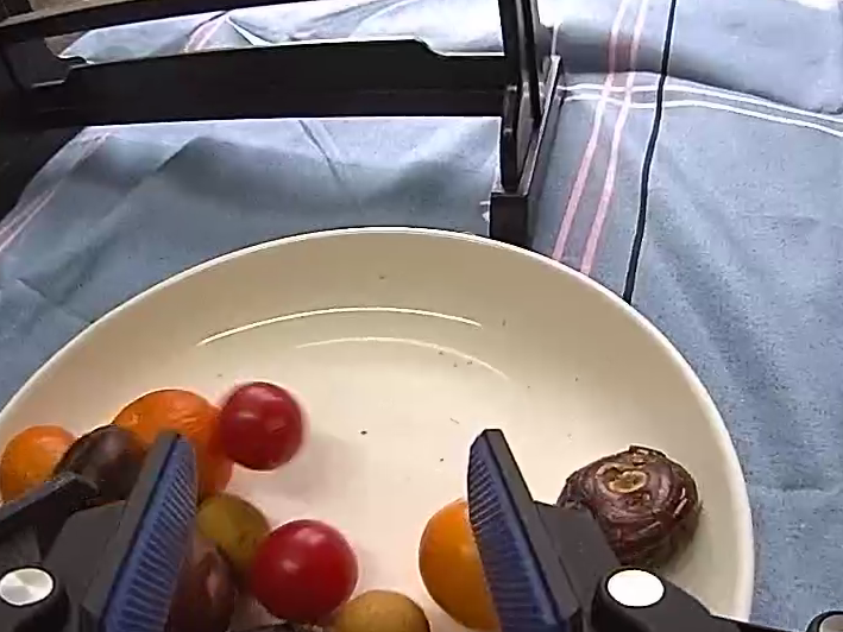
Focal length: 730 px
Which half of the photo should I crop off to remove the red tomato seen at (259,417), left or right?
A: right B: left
B
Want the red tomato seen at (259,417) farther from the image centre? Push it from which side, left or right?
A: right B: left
A
